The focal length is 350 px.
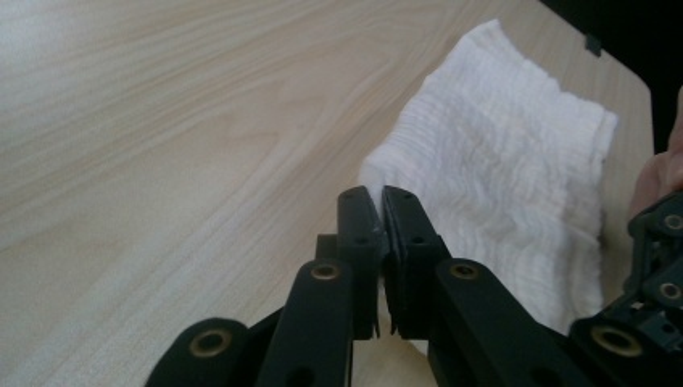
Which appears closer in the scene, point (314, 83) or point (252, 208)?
point (252, 208)

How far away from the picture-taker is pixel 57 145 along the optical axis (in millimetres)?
129

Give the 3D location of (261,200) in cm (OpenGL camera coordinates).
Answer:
(-3.4, -0.3, -14.9)

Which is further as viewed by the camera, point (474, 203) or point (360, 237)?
point (474, 203)

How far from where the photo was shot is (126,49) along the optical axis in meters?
0.163

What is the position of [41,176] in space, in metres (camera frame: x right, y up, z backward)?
(-0.106, 0.006, -0.122)

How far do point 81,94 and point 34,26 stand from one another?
0.042 m

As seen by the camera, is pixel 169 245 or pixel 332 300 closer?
pixel 332 300

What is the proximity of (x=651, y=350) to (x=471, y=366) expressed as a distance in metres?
0.027

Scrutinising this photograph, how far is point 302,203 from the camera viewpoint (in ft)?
0.511

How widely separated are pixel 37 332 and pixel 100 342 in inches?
0.65

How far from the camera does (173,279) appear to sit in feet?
0.397

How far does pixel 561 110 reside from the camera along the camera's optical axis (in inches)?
10.01

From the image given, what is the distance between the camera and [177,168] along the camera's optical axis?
5.60 inches

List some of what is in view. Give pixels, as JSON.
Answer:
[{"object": "towel", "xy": [508, 176]}]

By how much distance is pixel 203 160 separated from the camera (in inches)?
5.85

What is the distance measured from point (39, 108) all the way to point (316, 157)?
112 millimetres

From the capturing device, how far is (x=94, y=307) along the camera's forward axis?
0.357ft
